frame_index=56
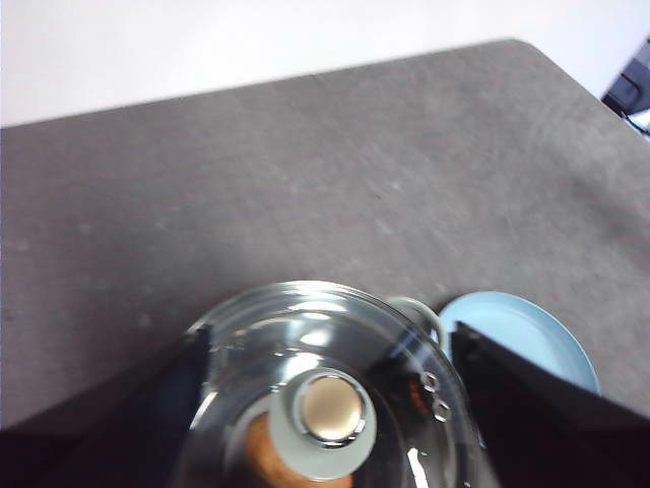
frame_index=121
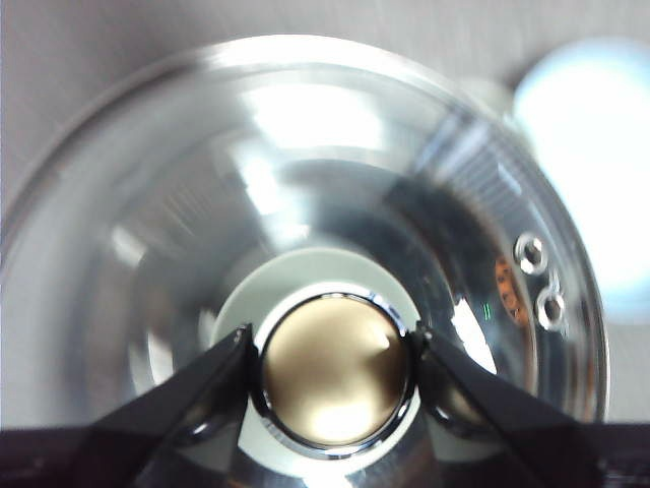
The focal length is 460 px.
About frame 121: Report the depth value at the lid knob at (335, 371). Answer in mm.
116 millimetres.
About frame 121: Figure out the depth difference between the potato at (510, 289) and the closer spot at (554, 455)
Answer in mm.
It's 124 millimetres deeper.
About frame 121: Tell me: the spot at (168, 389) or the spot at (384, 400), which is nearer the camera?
the spot at (168, 389)
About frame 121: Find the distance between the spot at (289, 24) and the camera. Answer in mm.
Close to 376 millimetres.
